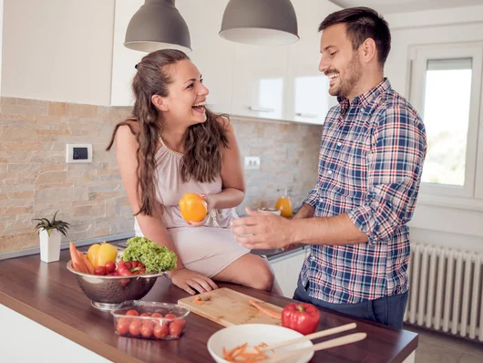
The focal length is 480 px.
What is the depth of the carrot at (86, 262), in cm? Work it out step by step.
Edge pixels: (78, 250), (92, 274)
Physical size ≈ 8.4 cm
Size in the image = sqrt((92 - 78)^2 + (274 - 250)^2) = 28 px
Depth = focal length * physical size / size in the image = 480 * 8.4 / 28 = 144.0 cm
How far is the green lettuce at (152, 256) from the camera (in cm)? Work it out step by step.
Edge pixels: (126, 244), (176, 266)
Physical size ≈ 16.4 cm
Size in the image = sqrt((176 - 126)^2 + (266 - 244)^2) = 55 px
Depth = focal length * physical size / size in the image = 480 * 16.4 / 55 = 143.1 cm
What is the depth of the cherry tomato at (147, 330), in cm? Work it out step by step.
Edge pixels: (146, 320), (146, 337)
Physical size ≈ 4.5 cm
Size in the image = 337 - 320 = 17 px
Depth = focal length * physical size / size in the image = 480 * 4.5 / 17 = 127.1 cm
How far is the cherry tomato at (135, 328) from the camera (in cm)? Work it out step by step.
Edge pixels: (135, 318), (135, 336)
Physical size ≈ 4.6 cm
Size in the image = 336 - 318 = 18 px
Depth = focal length * physical size / size in the image = 480 * 4.6 / 18 = 122.7 cm
